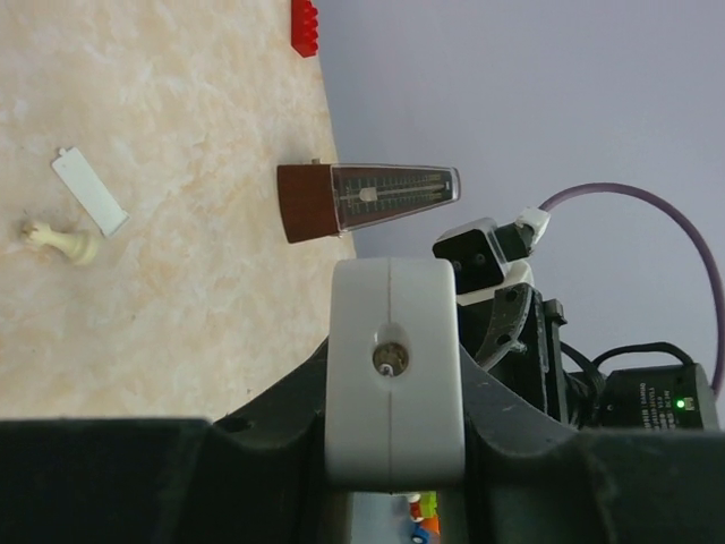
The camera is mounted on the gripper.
- Distance of the point at x=590, y=299 from the lens?
- 73.0 centimetres
- Report the point-to-point distance between the point at x=210, y=33 and the point at x=527, y=423.
- 50.8 centimetres
- Work out how far the point at x=323, y=331 is from the camera's viewpoint.
- 65.9 centimetres
- Please give distance of the point at x=266, y=263 from the point at x=16, y=170.
- 26.7 centimetres
- Tell me how far into the scene the point at x=210, y=33 sits, measured from the camera.
- 47.9 centimetres
- What's the distance from my viewpoint to the point at x=527, y=423?
- 7.5 centimetres
- I'd like the distance from the camera to the point at x=181, y=370.
- 42.2 centimetres
